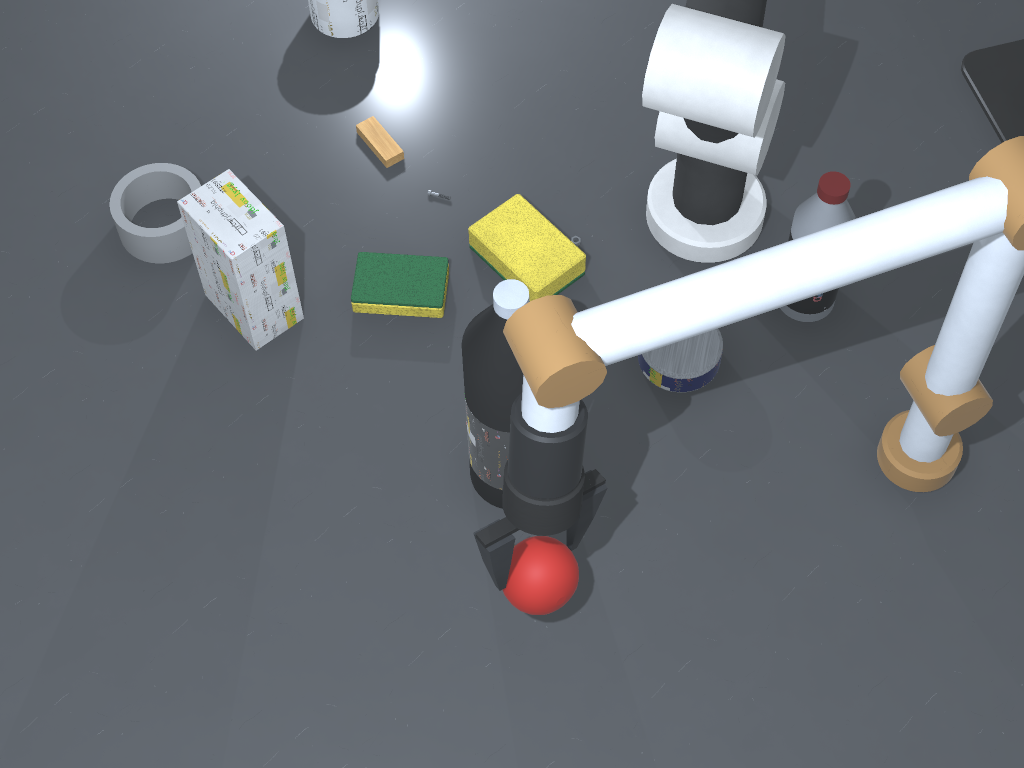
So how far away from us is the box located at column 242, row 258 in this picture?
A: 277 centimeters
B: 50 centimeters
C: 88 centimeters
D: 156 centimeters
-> D
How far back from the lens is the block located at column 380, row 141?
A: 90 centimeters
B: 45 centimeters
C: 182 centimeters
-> C
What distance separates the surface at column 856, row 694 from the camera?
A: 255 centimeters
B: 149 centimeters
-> B
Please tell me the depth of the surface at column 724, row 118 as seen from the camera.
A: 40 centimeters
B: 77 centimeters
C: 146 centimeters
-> C
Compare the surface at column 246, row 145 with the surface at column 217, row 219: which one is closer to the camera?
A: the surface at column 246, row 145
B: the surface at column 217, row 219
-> B
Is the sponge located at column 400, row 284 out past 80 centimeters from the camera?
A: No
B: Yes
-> B
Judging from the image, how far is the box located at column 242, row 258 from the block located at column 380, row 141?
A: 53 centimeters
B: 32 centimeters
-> B
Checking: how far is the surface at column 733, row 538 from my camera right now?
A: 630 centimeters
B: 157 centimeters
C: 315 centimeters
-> B
